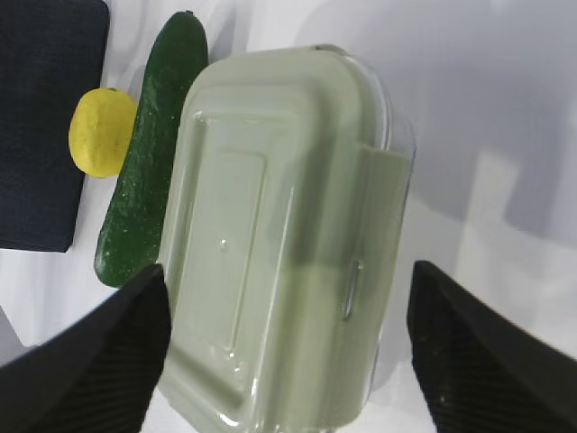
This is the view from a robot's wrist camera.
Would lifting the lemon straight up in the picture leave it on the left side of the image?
Yes.
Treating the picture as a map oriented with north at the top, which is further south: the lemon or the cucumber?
The cucumber.
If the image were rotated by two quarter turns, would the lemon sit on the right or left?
Right.
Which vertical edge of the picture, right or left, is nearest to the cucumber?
Left.
